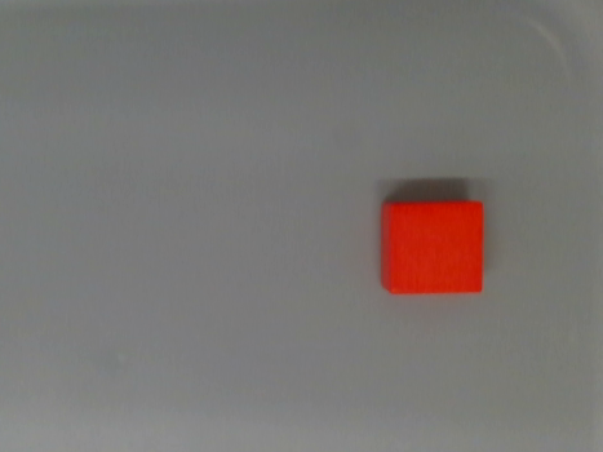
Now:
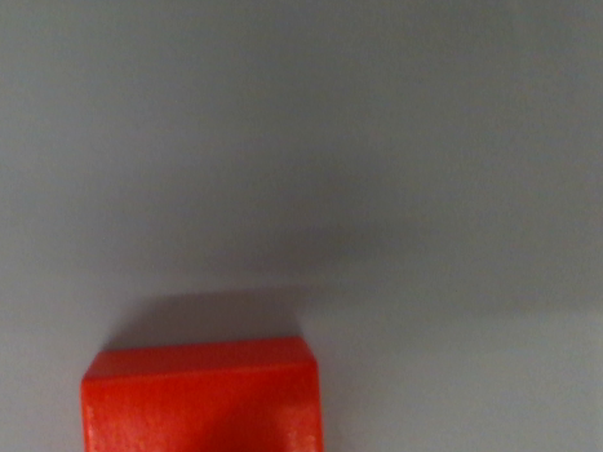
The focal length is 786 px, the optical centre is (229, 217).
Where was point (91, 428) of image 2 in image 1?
[393, 224]
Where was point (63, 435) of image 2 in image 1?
[367, 236]
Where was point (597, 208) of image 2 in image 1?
[596, 151]
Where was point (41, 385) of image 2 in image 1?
[359, 214]
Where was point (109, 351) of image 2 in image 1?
[388, 202]
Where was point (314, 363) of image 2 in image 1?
[481, 204]
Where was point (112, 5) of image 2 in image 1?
[399, 58]
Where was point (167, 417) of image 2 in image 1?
[423, 221]
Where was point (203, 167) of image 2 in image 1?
[432, 126]
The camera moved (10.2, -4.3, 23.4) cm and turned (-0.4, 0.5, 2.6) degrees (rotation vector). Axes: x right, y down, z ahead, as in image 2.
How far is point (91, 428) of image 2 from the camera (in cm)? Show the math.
Match in image 1: (393, 224)
Lens distortion: small
With the camera's turn undone = (393, 224) rotated by (0.4, -0.5, -2.6) degrees = (386, 211)
Disparity in x = 386 − 91 = 295 px
Pixels from centre = 386 − 229 = 157 px
Depth = (focal length × move right − pixels from centre × move ahead) ÷ disparity = (786 × 10.2 − 157 × 23.4) ÷ 295 = (8017.2 − 3673.8) ÷ 295 = 4343.4 ÷ 295 = 14.7 cm
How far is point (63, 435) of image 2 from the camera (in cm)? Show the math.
Match in image 1: (367, 236)
Lens distortion: small
With the camera's turn undone = (367, 236) rotated by (0.4, -0.5, -2.6) degrees = (361, 224)
Disparity in x = 361 − 63 = 298 px
Pixels from centre = 361 − 229 = 132 px
Depth = (focal length × move right − pixels from centre × move ahead) ÷ disparity = (786 × 10.2 − 132 × 23.4) ÷ 298 = (8017.2 − 3088.8) ÷ 298 = 4928.4 ÷ 298 = 16.5 cm
